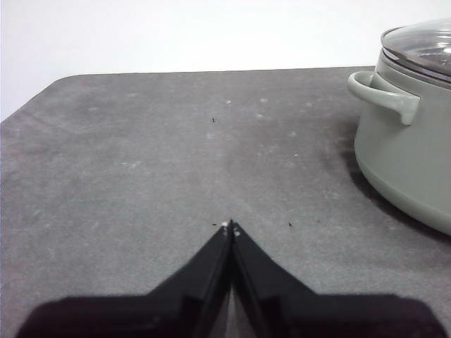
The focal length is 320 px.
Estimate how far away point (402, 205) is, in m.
0.293
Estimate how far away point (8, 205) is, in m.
0.334
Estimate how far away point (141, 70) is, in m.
0.733
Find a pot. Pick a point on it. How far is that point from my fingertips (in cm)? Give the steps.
Where the fingertips would meet: at (230, 233), depth ~ 13.3 cm
Pot: at (403, 137), depth ~ 27.5 cm
Ahead = object depth - fingertip depth = 27.5 - 13.3 = 14.2 cm
Right of the fingertips ~ 14.8 cm
Down from the fingertips ~ -5.4 cm
Straight-line distance = sqrt(ahead**2 + right**2 + down**2) = sqrt(14.2**2 + 14.8**2 + (-5.4)**2) = 21.2 cm
